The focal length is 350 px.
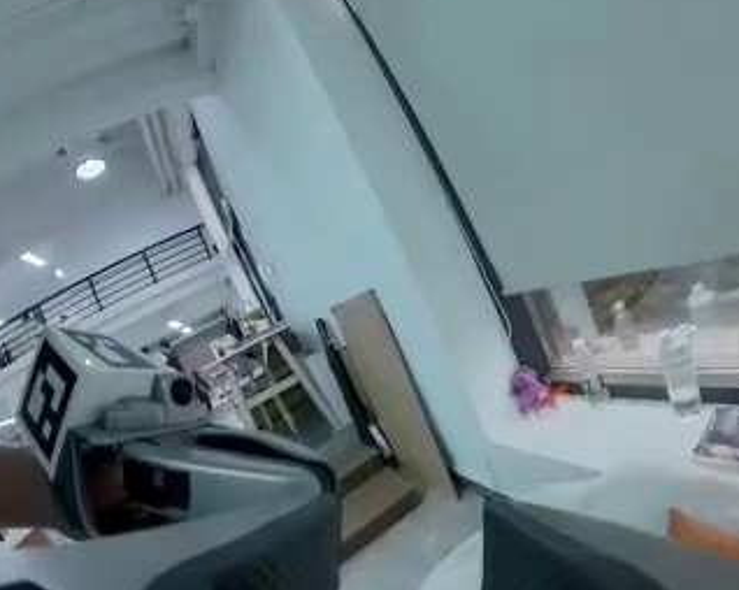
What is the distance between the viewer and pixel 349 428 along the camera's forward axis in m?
2.178

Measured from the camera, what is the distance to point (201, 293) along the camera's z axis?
7.138 meters

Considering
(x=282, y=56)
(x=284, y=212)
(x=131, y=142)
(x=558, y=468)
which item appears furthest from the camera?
(x=131, y=142)

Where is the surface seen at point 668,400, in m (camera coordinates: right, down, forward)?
(0.806, 0.275, 0.722)

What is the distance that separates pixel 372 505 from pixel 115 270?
7438 mm

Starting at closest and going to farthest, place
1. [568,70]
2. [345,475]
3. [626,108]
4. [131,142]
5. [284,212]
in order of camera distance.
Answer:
1. [626,108]
2. [568,70]
3. [345,475]
4. [284,212]
5. [131,142]

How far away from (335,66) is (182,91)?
62.45 inches

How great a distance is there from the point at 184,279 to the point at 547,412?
7.502 meters

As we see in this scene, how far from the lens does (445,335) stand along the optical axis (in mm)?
1095

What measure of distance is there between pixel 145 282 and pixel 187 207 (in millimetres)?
1729

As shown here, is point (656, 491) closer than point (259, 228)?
Yes

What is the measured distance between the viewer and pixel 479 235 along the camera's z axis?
3.703ft

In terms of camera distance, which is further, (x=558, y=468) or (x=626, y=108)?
(x=558, y=468)

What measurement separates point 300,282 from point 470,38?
1.763m

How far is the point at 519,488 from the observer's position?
1.025 meters

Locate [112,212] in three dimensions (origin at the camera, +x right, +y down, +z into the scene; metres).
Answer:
(-5.082, -1.695, 6.305)

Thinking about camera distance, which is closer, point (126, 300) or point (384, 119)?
point (384, 119)

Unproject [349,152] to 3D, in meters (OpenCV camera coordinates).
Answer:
(-0.068, -0.452, 1.093)

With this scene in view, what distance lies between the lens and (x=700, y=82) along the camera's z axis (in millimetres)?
405

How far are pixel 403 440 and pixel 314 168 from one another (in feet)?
4.468

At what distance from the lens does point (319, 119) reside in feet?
3.853

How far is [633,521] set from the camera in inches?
17.68

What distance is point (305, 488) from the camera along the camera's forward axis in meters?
0.145
